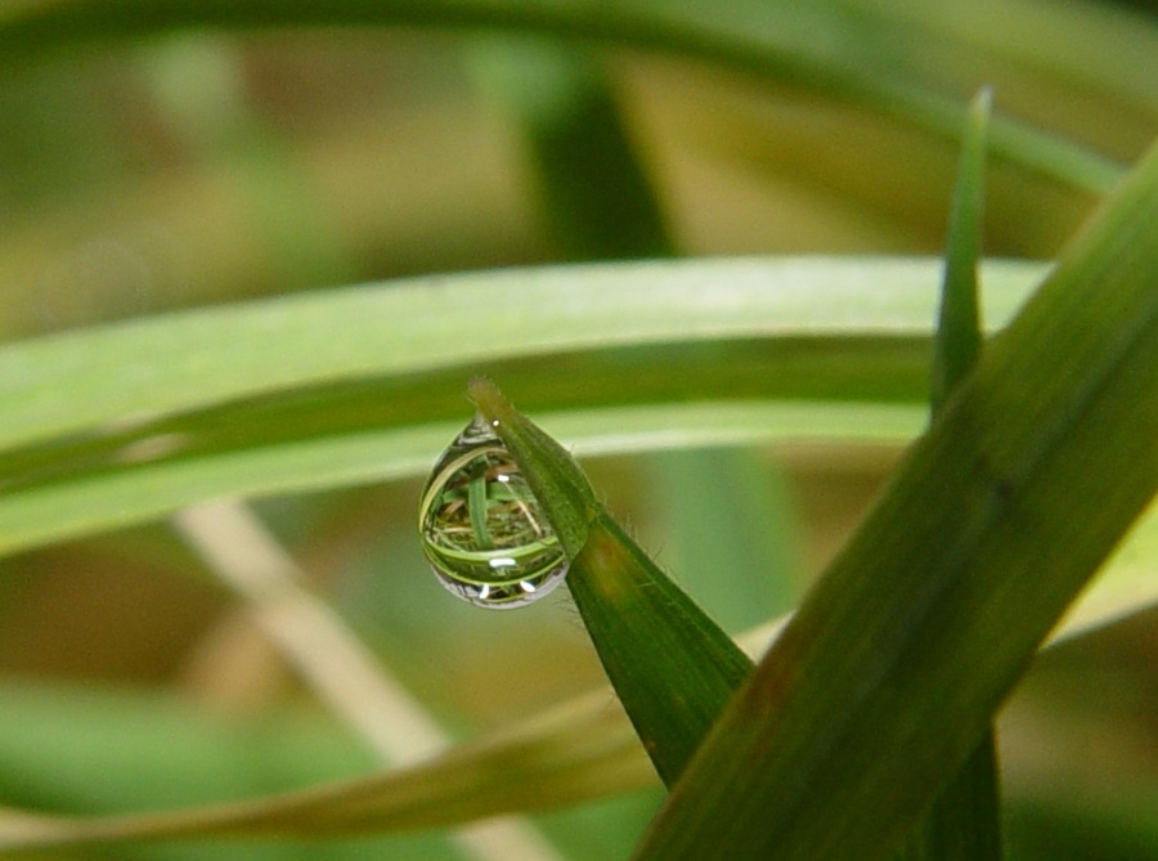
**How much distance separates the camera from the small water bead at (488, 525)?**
Approx. 1.5 inches.

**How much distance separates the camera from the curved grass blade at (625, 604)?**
Approx. 1.3 inches.

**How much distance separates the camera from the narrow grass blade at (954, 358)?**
Approx. 1.4 inches.

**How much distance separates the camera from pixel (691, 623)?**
Approx. 1.3 inches.

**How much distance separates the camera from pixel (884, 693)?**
Approx. 1.2 inches.

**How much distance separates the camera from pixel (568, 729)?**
Approx. 1.9 inches.

